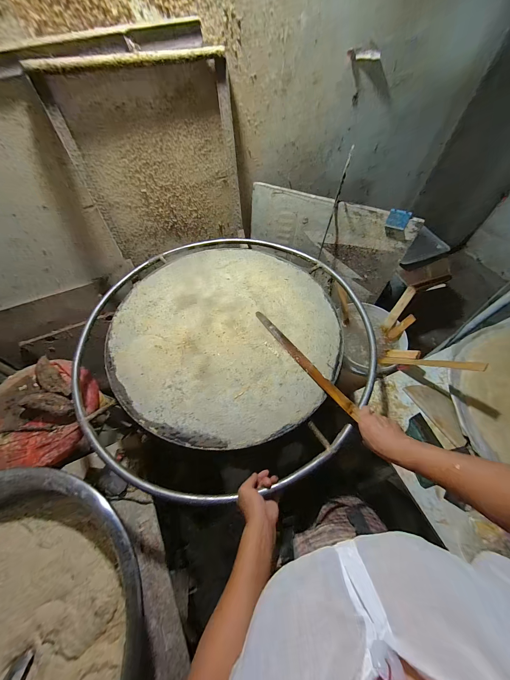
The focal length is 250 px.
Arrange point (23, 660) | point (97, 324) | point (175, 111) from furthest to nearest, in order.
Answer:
point (97, 324) → point (175, 111) → point (23, 660)

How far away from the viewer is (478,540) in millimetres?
582

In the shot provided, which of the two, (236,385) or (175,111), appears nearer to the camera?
(236,385)

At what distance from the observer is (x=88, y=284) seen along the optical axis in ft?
3.275

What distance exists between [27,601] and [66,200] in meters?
1.005

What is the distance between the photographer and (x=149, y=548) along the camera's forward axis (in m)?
0.610

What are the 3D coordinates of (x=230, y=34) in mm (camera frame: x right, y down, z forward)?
(-62, -778, 630)

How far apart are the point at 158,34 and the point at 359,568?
1.059 m

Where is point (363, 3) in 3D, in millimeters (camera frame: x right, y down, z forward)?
(311, -966, 708)

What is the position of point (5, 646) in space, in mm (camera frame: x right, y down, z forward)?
(-492, 604, 487)

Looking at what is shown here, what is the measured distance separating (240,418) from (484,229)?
2560mm

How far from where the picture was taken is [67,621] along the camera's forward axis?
494 mm

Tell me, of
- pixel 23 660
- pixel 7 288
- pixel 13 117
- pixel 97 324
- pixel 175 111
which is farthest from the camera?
pixel 97 324

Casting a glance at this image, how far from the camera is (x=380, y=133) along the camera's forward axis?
3.400 feet

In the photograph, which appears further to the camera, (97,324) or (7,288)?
(97,324)

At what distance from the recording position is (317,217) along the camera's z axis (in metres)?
0.915

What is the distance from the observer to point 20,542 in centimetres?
55.7

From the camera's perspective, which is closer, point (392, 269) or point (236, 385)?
point (236, 385)

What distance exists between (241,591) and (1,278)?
1.108 meters

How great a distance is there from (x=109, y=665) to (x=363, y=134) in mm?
1709

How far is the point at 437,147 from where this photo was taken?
113.2 centimetres

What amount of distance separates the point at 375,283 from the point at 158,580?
1172mm

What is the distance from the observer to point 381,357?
35.41 inches
